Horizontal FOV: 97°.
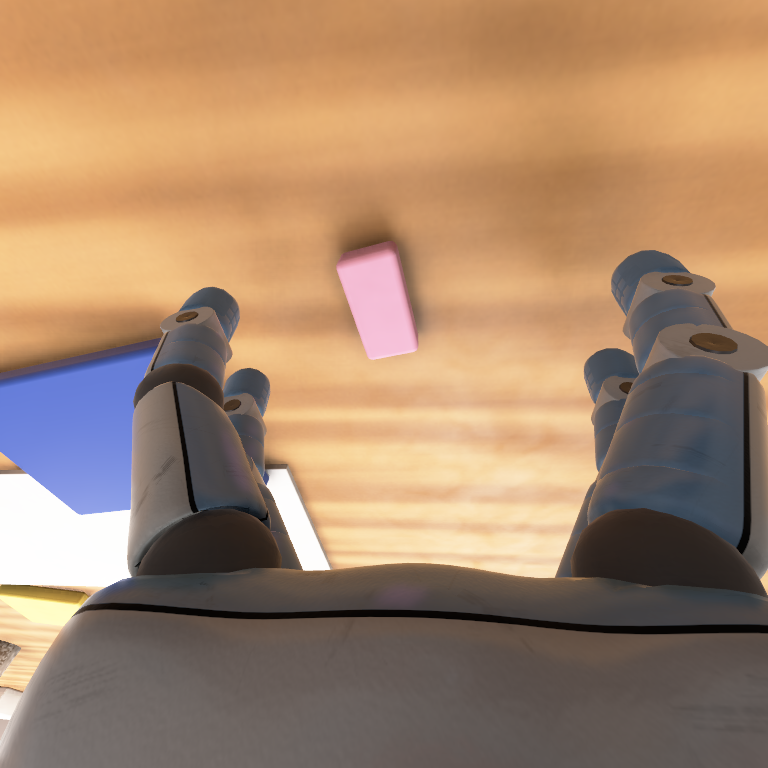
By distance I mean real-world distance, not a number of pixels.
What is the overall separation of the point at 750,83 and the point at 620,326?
89 mm

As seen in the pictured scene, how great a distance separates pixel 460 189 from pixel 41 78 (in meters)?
0.156

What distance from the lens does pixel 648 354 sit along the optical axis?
7.8cm

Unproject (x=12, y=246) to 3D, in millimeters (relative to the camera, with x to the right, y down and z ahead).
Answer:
(-174, -64, 160)

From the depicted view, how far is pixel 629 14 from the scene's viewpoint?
10.3 centimetres

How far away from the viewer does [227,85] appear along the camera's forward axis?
0.392 feet

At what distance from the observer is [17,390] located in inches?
7.53

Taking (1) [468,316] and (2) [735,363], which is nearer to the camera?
(2) [735,363]

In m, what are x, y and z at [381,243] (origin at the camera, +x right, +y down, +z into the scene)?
(-0.001, -0.060, 0.145)

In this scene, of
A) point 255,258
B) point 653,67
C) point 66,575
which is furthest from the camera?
point 66,575

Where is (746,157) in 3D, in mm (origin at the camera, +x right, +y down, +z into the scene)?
(130, -81, 123)

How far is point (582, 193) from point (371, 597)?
0.158 metres

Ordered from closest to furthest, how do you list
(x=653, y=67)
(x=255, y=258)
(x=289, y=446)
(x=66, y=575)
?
(x=653, y=67)
(x=255, y=258)
(x=289, y=446)
(x=66, y=575)

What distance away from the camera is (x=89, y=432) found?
20.8 centimetres

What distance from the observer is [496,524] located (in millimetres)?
279

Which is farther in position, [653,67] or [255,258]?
[255,258]

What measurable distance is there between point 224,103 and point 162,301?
0.095m

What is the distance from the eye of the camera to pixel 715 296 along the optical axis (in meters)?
0.154

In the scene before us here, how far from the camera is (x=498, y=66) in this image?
4.42 inches

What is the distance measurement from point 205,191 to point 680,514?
0.176m

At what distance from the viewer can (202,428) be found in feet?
0.209

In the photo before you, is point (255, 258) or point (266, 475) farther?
point (266, 475)
